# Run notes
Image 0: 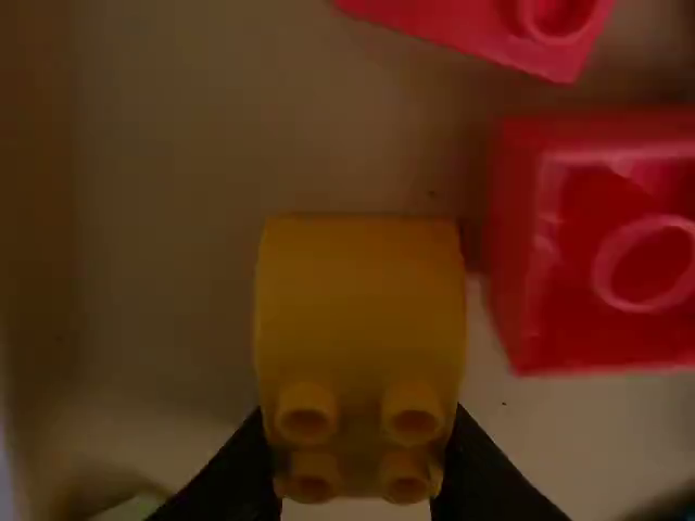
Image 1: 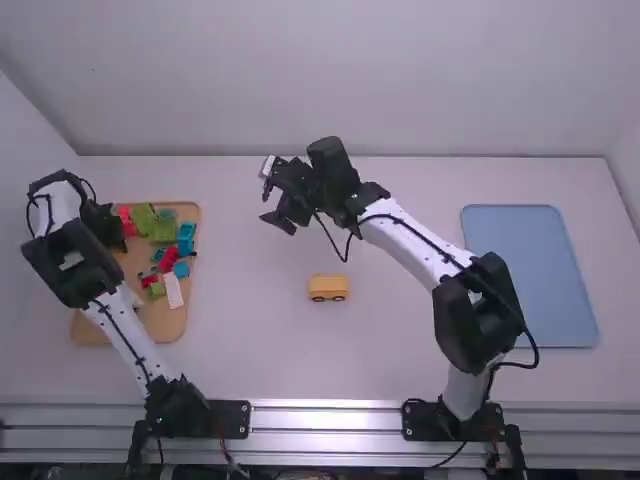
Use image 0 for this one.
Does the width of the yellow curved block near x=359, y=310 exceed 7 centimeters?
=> no
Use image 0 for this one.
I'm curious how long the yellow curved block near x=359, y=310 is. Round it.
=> 5 centimeters
